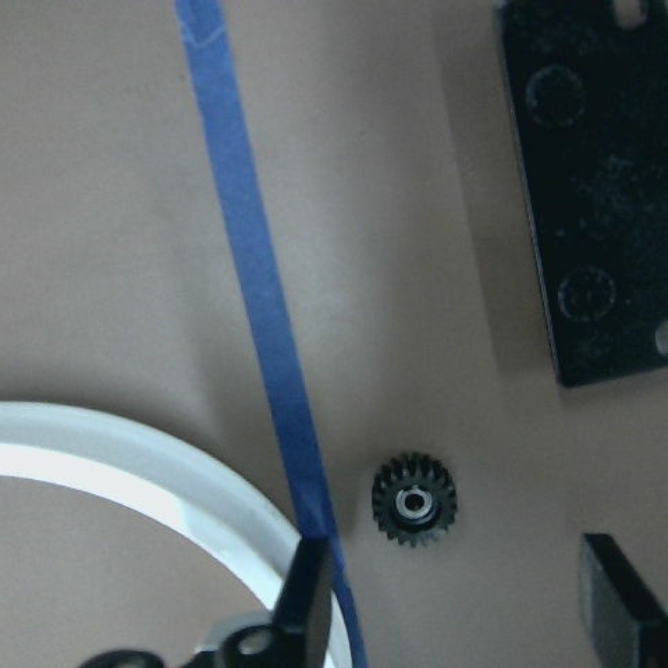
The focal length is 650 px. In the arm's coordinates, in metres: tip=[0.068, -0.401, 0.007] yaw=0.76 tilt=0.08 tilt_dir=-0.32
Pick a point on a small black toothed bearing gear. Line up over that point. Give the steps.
Small black toothed bearing gear: pixel (414, 490)
Spot straight below the gripper: (446, 535)
Error right in the picture ≈ -0.009 m
Error up in the picture ≈ 0.017 m
Picture right, in the arm's axes = (cos(yaw), sin(yaw)) = (cos(0.76), sin(0.76)) = (0.725, 0.689)
Picture up, in the arm's axes = (-sin(yaw), cos(yaw)) = (-0.689, 0.725)
Move = error right * picture right + error up * picture up = -0.009 * (0.725, 0.689) + 0.017 * (-0.689, 0.725) = (-0.018, 0.006) m
New position = tip + move = (0.068, -0.401) + (-0.018, 0.006) = (0.050, -0.395) m
Distance to move = sqrt((-0.018)^2 + 0.006^2) = 0.019 m
Lined up to begin with (within 0.02 m)? 0.019 < 0.02, so yes
